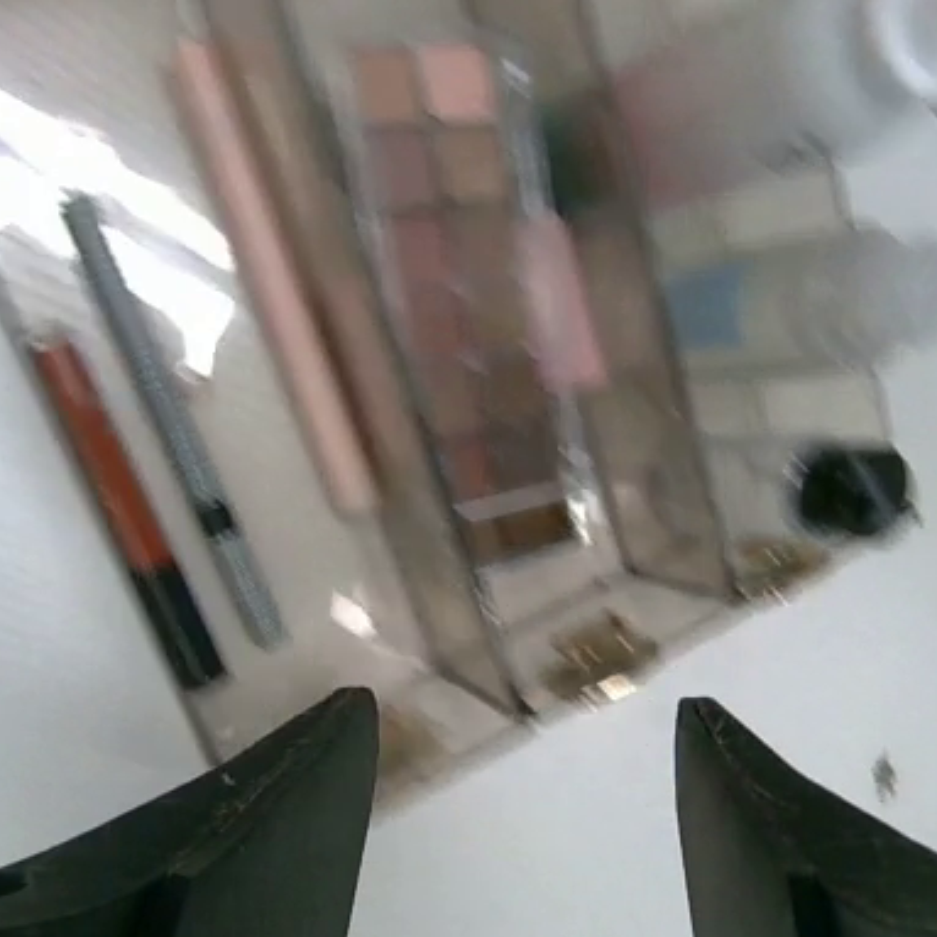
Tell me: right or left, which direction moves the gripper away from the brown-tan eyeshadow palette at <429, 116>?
Right

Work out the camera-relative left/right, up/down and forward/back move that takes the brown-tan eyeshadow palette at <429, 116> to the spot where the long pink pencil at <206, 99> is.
Left: 2.3 inches, then up: 0.2 inches, then forward: 0.1 inches

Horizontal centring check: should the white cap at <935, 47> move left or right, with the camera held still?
Left

